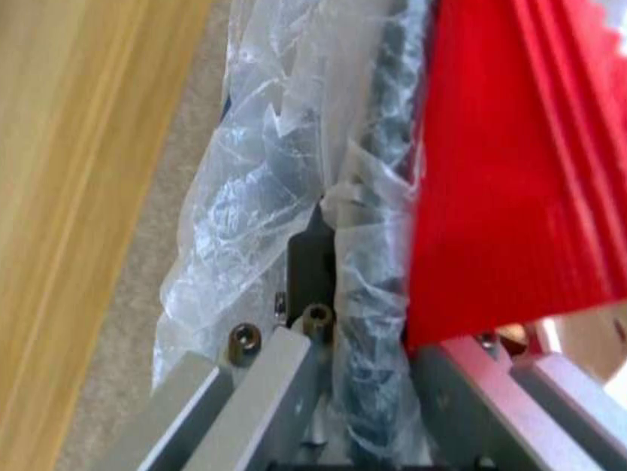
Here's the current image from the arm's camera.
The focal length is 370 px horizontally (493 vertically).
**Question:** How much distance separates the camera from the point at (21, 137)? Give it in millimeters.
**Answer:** The point at (21, 137) sits about 327 mm away.

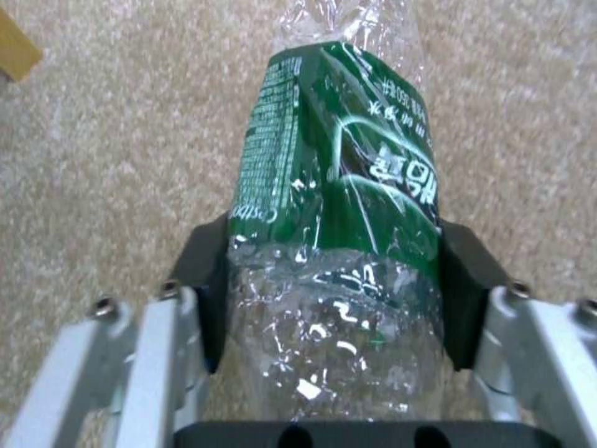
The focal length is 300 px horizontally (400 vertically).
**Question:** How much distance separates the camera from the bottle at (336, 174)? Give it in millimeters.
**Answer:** The bottle at (336, 174) sits about 95 mm away.

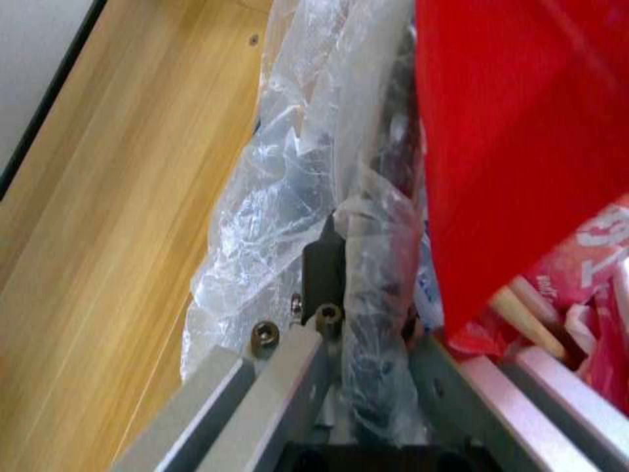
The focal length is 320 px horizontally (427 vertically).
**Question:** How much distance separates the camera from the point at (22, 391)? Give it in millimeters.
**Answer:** The point at (22, 391) sits about 382 mm away.

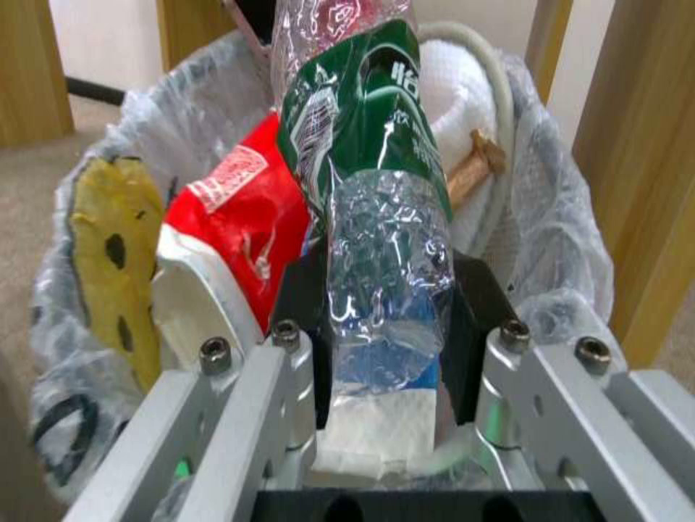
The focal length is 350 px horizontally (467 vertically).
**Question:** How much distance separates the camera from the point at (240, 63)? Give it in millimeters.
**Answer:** The point at (240, 63) sits about 257 mm away.

